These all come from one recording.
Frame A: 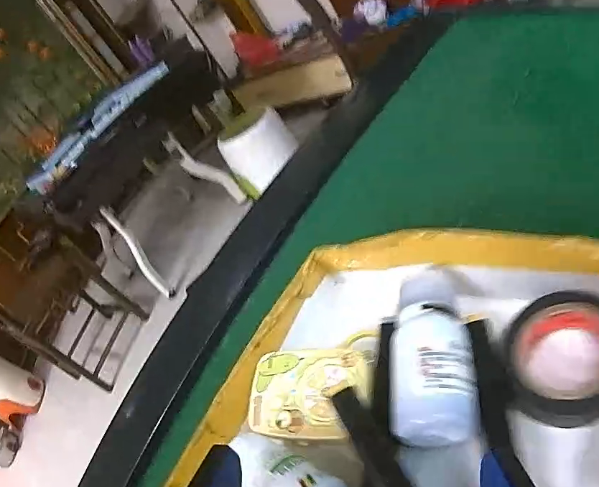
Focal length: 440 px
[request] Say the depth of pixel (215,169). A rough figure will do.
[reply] The camera is 2.0 meters from pixel (215,169).
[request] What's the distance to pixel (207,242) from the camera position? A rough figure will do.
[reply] Looks like 2.0 meters.
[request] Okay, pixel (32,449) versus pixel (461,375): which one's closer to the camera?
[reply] Pixel (461,375) is in front.
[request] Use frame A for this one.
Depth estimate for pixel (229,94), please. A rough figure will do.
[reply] It's roughly 2.6 meters from the lens.
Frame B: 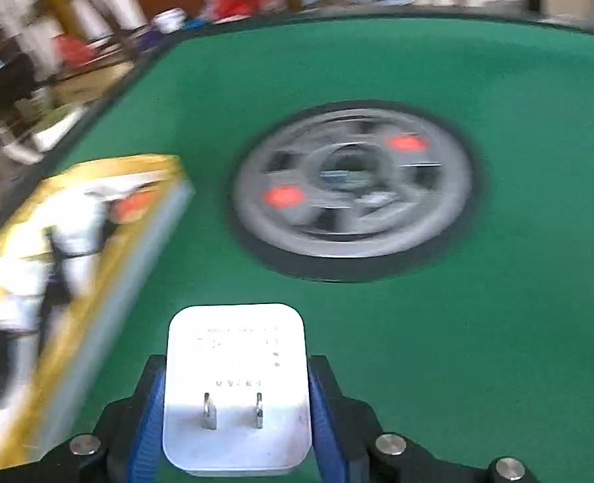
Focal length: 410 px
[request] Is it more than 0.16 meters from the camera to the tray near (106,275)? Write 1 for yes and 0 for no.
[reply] 1
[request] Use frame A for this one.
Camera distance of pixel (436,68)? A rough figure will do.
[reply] Estimated at 0.4 meters.
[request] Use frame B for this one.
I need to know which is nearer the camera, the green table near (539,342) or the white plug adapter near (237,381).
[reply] I'd say the white plug adapter.
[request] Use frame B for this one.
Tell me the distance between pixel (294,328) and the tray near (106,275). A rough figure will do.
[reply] 0.2 meters
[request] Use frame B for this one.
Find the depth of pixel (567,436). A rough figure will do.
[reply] 0.2 meters.
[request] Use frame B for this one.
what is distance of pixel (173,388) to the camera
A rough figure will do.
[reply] Estimated at 0.1 meters.
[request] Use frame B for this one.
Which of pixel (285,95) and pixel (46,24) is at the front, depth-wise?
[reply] Pixel (285,95), by the look of it.
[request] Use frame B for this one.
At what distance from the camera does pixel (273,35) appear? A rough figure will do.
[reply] That's 0.6 meters.
